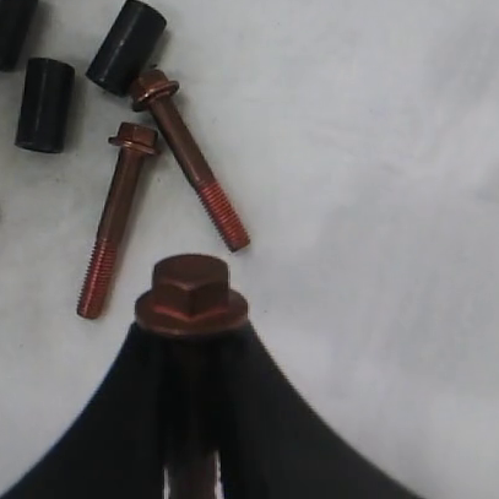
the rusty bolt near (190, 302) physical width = 17 millimetres
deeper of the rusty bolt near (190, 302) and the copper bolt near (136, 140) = the copper bolt
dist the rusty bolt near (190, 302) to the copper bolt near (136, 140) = 130 millimetres
